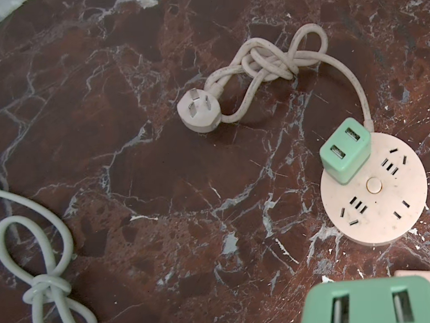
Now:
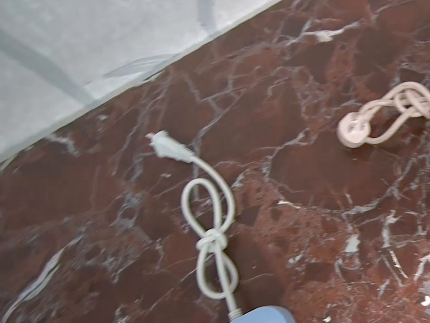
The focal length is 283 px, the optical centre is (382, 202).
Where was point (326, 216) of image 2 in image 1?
[193, 219]
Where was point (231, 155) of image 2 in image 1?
[54, 176]
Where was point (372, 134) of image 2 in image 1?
[227, 111]
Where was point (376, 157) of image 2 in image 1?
[240, 137]
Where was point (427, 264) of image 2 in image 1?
[318, 242]
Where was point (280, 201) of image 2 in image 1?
[132, 217]
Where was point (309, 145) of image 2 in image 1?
[155, 141]
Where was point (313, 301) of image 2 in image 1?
[196, 319]
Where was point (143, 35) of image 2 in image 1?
out of view
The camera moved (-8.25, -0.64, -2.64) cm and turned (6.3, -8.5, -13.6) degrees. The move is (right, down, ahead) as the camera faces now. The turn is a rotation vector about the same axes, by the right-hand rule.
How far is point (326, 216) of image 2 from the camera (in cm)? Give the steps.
Same point in image 1: (193, 219)
Lens distortion: small
Without the rotation = (193, 219) rotated by (-6.3, 8.5, 13.6) degrees = (245, 211)
Disparity in x = 245 - 326 = -81 px
Pixels from centre = 245 - 382 = -137 px
Depth = (focal length * move right - pixels from centre * move ahead) / disparity = (283 * (-8.25) - (-137) * (-2.64)) / (-81) = (-2334.75 - 361.68) / (-81) = -2696.43 / (-81) = 33.3 cm
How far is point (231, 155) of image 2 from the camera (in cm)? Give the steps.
Same point in image 1: (54, 176)
Lens distortion: small
Without the rotation = (54, 176) rotated by (-6.3, 8.5, 13.6) degrees = (151, 148)
Disparity in x = 151 - 231 = -80 px
Pixels from centre = 151 - 382 = -231 px
Depth = (focal length * move right - pixels from centre * move ahead) / disparity = (283 * (-8.25) - (-231) * (-2.64)) / (-80) = (-2334.75 - 609.84) / (-80) = -2944.59 / (-80) = 36.8 cm
